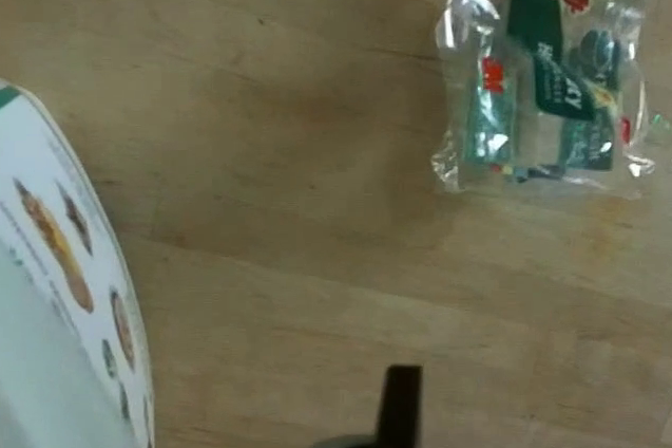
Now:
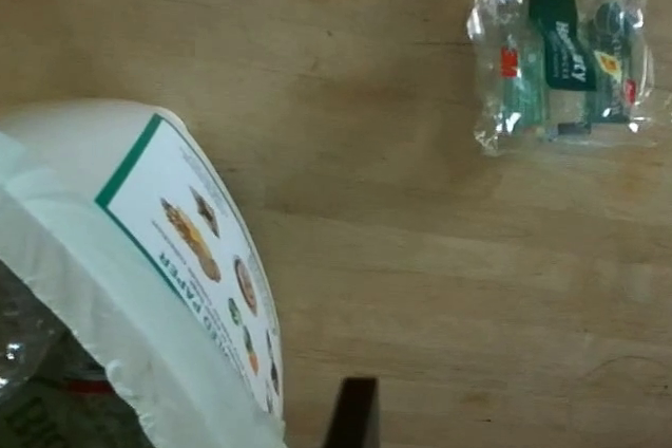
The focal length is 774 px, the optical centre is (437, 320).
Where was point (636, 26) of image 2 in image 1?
[628, 60]
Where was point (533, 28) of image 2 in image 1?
[512, 46]
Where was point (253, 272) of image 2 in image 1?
[131, 315]
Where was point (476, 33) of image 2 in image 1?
[444, 44]
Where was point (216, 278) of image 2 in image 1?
[88, 307]
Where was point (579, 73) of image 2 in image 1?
[574, 98]
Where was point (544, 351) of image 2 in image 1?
[482, 440]
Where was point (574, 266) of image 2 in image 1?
[526, 339]
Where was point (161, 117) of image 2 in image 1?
[20, 92]
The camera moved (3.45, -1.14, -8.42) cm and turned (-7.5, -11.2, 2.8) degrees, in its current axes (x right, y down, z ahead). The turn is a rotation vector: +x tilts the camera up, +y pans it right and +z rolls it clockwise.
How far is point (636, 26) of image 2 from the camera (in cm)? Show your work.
Match in image 1: (628, 60)
Lens distortion: small
With the camera's turn undone = (628, 60) rotated by (7.5, 11.2, -2.8) degrees = (798, -98)
Parallax in x = 798 - 636 = 162 px
Pixels from centre = 798 - 437 = 361 px
Depth = (focal length × move right - pixels from centre × move ahead) / parallax = (774 × 3.45 - 361 × (-8.42)) / 162 = (2670.3 - (-3039.62)) / 162 = 5709.92 / 162 = 35.2 cm
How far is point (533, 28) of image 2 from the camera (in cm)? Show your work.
Match in image 1: (512, 46)
Lens distortion: small
With the camera's turn undone = (512, 46) rotated by (7.5, 11.2, -2.8) degrees = (662, -96)
Parallax in x = 662 - 533 = 129 px
Pixels from centre = 662 - 437 = 225 px
Depth = (focal length × move right - pixels from centre × move ahead) / parallax = (774 × 3.45 - 225 × (-8.42)) / 129 = (2670.3 - (-1894.5)) / 129 = 4564.8 / 129 = 35.4 cm
